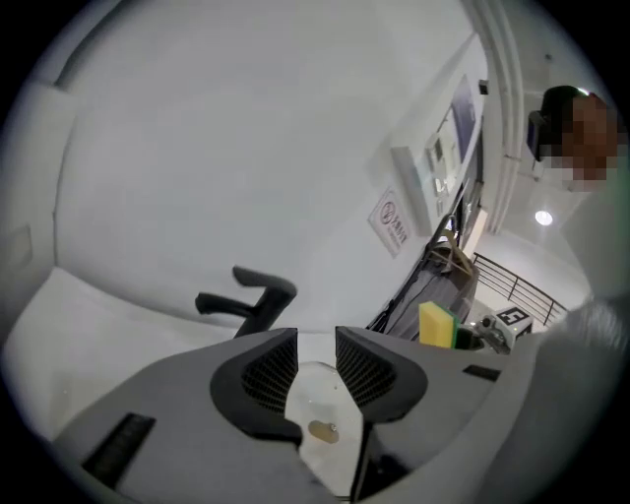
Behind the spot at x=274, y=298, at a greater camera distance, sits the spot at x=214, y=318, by five centimetres.
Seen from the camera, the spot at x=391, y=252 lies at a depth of forty-seven centimetres.
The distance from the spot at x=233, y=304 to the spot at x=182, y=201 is sixteen centimetres.
